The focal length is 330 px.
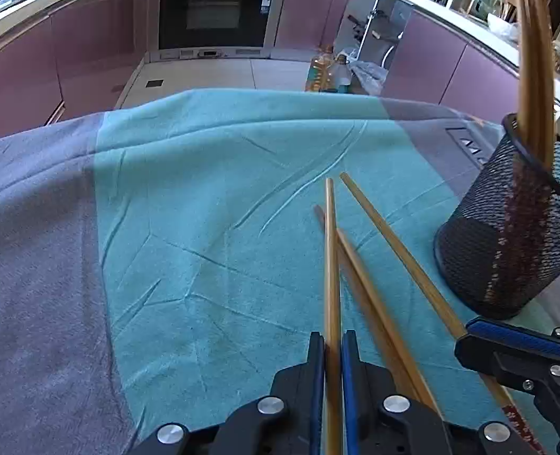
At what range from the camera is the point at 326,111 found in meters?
0.25

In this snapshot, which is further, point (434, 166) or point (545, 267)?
point (434, 166)

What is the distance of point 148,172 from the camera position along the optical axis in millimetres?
181

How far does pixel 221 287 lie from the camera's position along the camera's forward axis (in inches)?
5.58

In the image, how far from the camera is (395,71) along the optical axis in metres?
1.21

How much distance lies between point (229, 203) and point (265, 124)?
79mm

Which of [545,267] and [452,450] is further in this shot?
[545,267]

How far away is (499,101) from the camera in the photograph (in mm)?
659

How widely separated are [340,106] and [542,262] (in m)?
0.20

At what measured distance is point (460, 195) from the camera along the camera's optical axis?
0.698 feet

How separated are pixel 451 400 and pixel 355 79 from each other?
1700 mm

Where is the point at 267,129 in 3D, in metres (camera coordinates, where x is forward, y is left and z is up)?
(0.220, 0.010, 0.068)

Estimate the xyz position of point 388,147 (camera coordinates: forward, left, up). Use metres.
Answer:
(0.234, -0.081, 0.062)

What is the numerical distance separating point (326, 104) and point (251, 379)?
0.715ft

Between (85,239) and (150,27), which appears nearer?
(85,239)

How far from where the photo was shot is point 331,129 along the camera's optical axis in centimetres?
23.4

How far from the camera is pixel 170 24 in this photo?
176.9 cm

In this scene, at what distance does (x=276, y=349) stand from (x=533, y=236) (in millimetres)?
122

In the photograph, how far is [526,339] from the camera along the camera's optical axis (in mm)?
100

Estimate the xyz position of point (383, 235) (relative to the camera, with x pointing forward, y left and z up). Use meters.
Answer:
(0.174, -0.057, -0.004)

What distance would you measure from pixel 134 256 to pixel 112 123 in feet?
0.41

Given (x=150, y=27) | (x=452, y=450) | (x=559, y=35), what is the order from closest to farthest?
(x=452, y=450) < (x=150, y=27) < (x=559, y=35)

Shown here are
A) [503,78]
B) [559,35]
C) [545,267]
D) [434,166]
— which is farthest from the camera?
[559,35]
